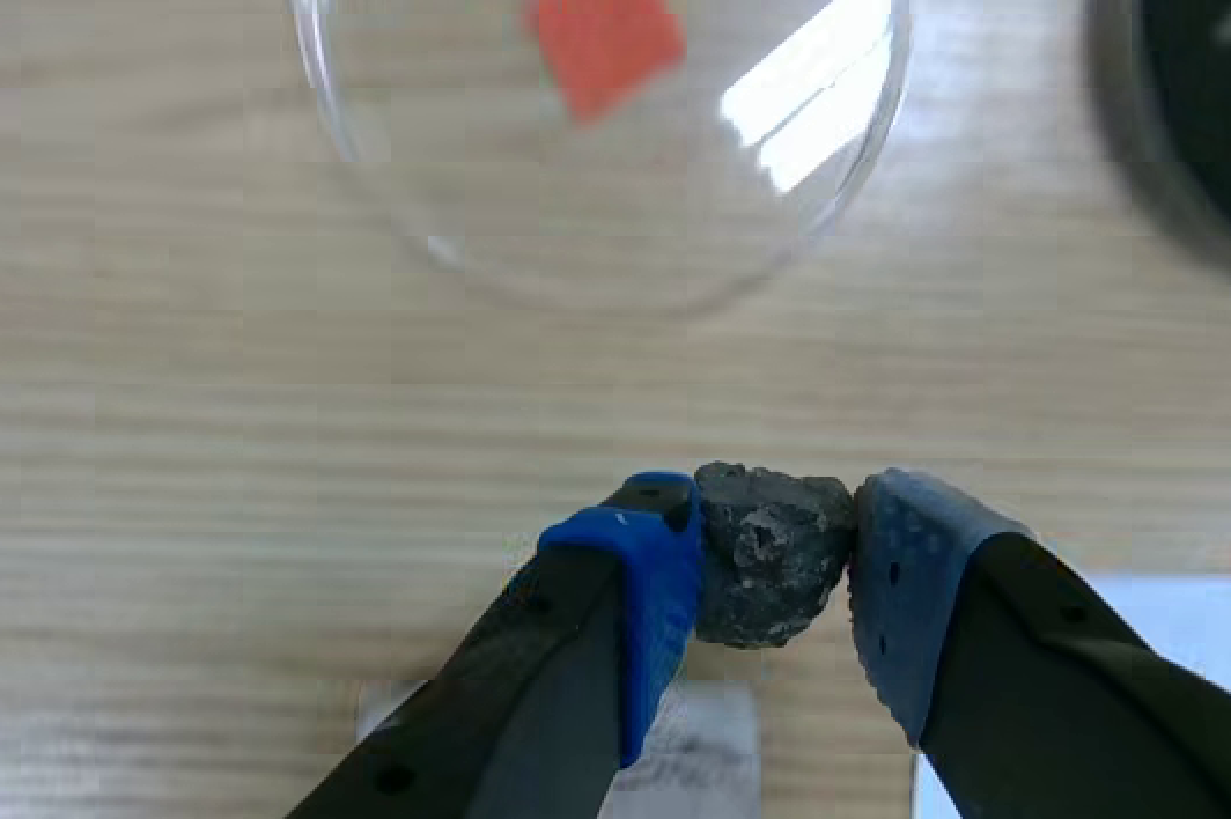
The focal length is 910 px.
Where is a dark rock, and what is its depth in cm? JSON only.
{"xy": [776, 530], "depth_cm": 14.1}
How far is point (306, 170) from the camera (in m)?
0.142
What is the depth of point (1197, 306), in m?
0.163
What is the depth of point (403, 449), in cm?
14.9
